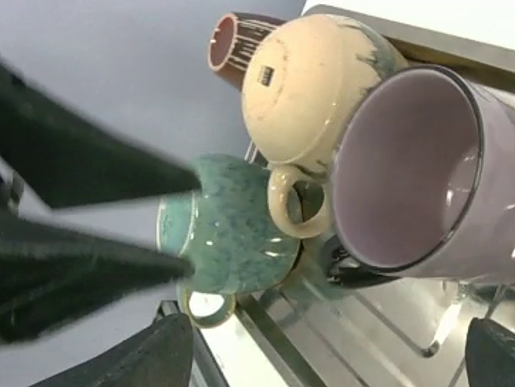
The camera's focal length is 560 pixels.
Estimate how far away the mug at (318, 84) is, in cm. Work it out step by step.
Real size ≈ 11.1 cm
Endpoints: (269, 187), (350, 19)
Size in pixels = √((350 − 269)² + (187 − 19)²) = 187 px
Distance from the camera = focal length × real size / size in pixels = 560 × 11.1 / 187 = 33.2 cm
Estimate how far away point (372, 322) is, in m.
0.361
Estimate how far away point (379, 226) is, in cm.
25.8
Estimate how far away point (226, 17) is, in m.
0.385
